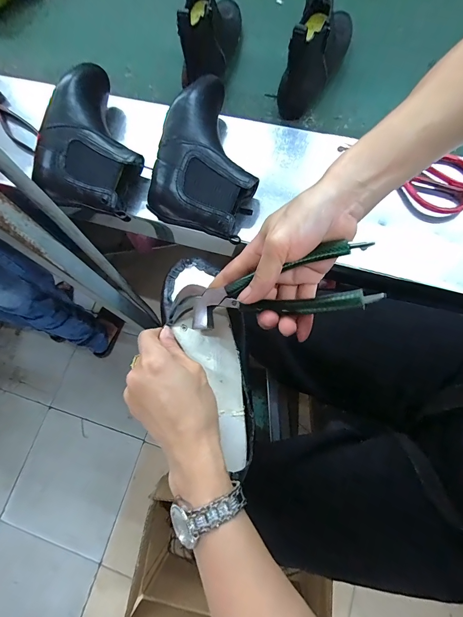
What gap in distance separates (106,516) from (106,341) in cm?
61.7

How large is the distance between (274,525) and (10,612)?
4.178 ft

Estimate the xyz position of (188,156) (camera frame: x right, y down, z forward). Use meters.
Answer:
(-0.062, -0.222, 0.445)

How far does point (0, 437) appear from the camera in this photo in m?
1.167

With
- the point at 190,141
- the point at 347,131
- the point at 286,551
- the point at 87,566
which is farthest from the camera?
the point at 87,566

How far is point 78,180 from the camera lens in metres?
0.469

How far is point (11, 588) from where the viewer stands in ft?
3.408

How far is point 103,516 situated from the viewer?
3.560 feet

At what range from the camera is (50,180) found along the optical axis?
468 mm

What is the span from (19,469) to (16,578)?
1.125 ft

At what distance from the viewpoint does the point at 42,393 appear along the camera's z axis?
120.6cm

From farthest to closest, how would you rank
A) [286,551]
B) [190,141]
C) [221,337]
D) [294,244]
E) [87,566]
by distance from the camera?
1. [87,566]
2. [190,141]
3. [286,551]
4. [221,337]
5. [294,244]

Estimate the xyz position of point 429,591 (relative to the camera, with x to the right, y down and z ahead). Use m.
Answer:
(0.232, 0.333, 0.359)

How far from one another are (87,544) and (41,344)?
75.4cm

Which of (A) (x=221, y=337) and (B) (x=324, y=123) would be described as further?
(B) (x=324, y=123)

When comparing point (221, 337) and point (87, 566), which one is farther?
point (87, 566)

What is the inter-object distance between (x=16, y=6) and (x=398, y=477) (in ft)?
4.000

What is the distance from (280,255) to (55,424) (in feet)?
4.163

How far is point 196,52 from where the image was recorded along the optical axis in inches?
19.96

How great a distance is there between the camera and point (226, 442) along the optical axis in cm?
27.9

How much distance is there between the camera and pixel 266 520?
377 millimetres

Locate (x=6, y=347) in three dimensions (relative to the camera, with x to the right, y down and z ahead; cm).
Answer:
(-94.6, 16.5, 128.4)
